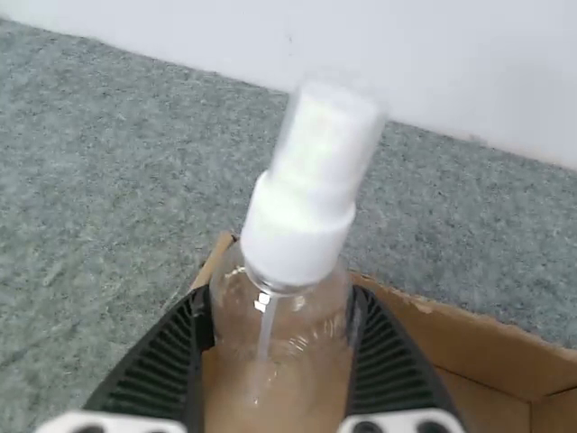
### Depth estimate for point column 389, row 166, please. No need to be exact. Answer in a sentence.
I'd say 39 centimeters.

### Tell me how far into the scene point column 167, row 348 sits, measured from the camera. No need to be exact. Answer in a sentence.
It's roughly 10 centimeters from the lens.

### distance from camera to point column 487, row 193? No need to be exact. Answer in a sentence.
It's roughly 38 centimeters from the lens.

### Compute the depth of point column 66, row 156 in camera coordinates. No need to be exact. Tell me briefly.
Approximately 36 centimeters.

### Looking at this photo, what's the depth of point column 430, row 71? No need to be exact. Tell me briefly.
39 centimeters from the camera.

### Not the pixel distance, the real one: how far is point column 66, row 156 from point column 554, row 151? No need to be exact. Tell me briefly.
Just about 47 centimeters.

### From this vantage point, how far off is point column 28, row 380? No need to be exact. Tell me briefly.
Approximately 25 centimeters.

